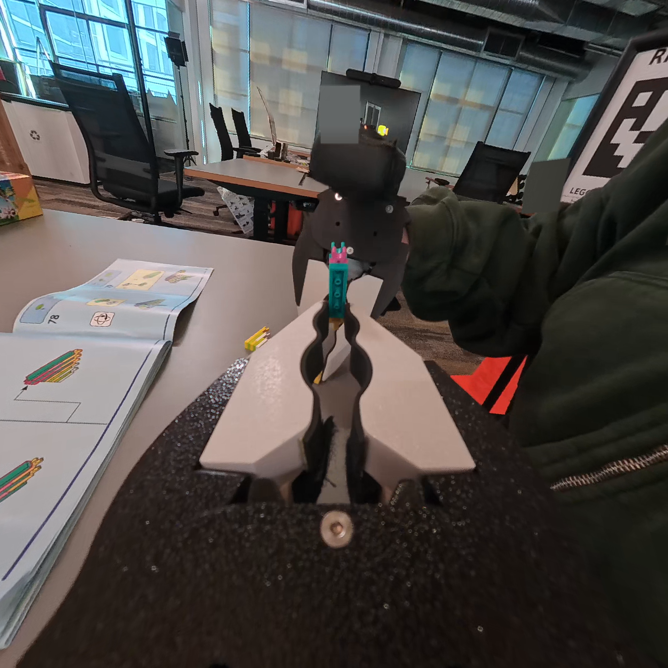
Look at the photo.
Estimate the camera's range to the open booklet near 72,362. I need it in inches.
The depth is 8.5 inches.
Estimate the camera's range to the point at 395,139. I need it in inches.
The depth is 177.5 inches.
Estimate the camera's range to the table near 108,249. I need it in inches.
The depth is 16.5 inches.
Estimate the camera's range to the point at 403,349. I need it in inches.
The depth is 4.0 inches.
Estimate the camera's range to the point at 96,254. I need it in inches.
The depth is 15.7 inches.
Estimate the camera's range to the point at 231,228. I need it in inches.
The depth is 115.1 inches.
